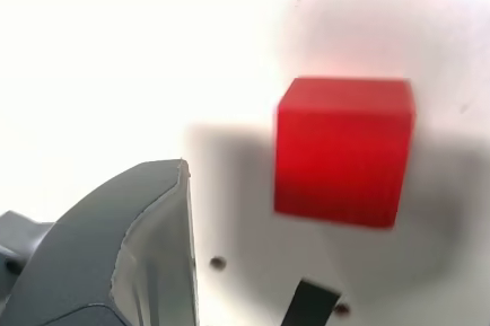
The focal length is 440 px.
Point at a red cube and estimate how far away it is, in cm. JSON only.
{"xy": [343, 150], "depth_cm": 13.5}
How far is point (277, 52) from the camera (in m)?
0.169
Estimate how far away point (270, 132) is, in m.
0.185
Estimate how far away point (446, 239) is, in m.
0.180
